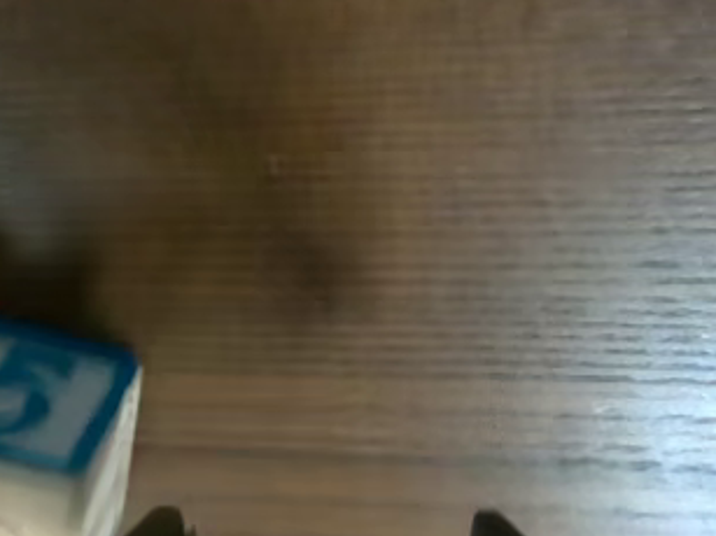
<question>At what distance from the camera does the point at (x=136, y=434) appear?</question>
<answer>12.7 centimeters.</answer>
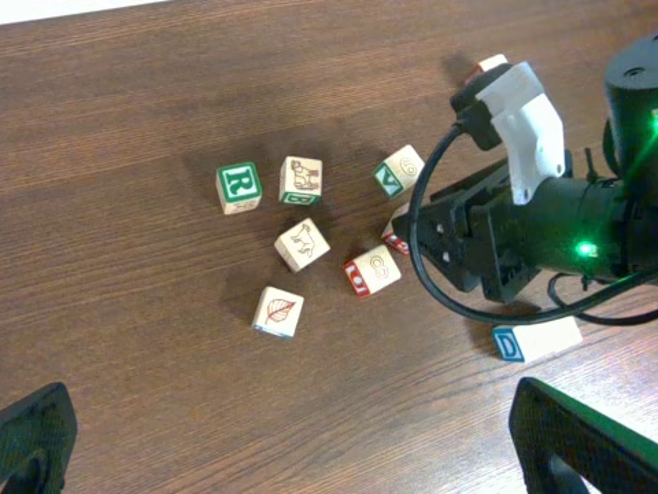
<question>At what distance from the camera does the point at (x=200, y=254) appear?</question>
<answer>35.5 centimeters.</answer>
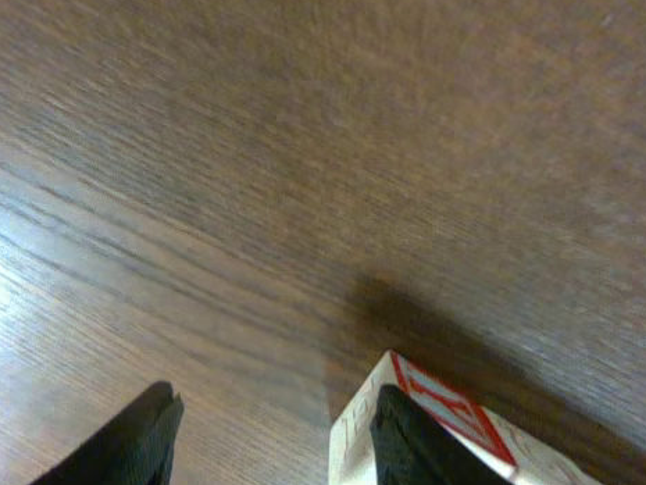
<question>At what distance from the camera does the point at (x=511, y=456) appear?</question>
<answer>10.8 centimeters.</answer>
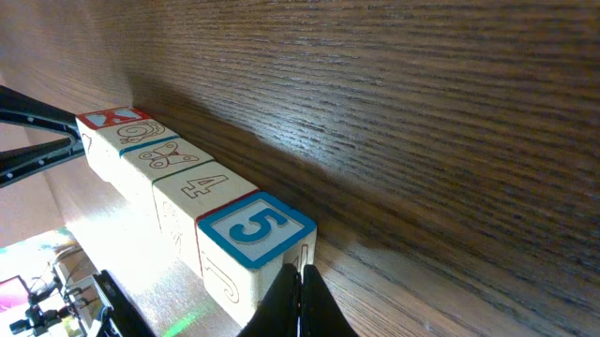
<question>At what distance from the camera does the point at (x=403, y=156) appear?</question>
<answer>7.4 centimeters.</answer>
